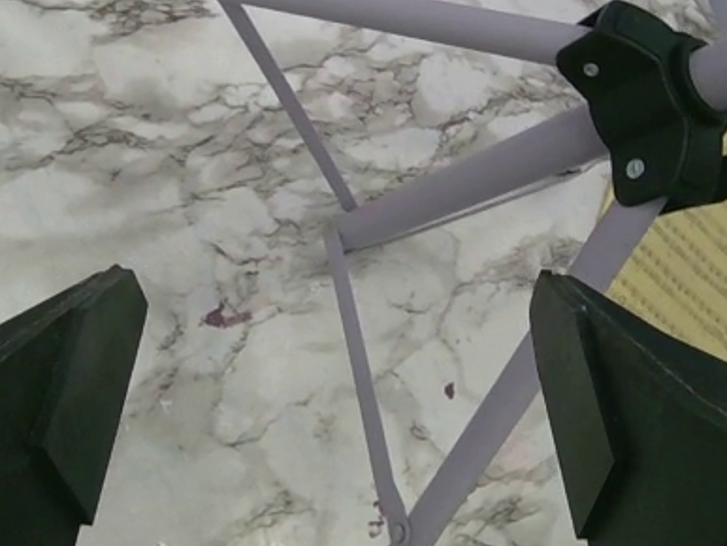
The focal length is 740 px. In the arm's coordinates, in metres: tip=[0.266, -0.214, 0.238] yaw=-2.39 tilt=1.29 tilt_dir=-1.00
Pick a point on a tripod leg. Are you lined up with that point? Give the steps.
Tripod leg: at (622, 226)
Going straight down, the gripper lands at: (73, 391)
Gap right in the image ≈ 0.099 m
Gap up in the image ≈ 0.033 m
Image right, in the arm's axes = (cos(yaw), sin(yaw)) = (cos(-2.39), sin(-2.39)) = (-0.731, -0.683)
Image up, in the arm's axes = (-sin(yaw), cos(yaw)) = (0.683, -0.731)
Move = gap right × image right + gap up × image up = 0.099 × (-0.731, -0.683) + 0.033 × (0.683, -0.731) = (-0.050, -0.092) m
Target = tip + move = (0.266, -0.214) + (-0.050, -0.092) = (0.216, -0.306) m
Length of the move = √((-0.050)² + (-0.092)²) = 0.105 m
Lined up (within 0.02 m)? 0.105 ≥ 0.02, so no
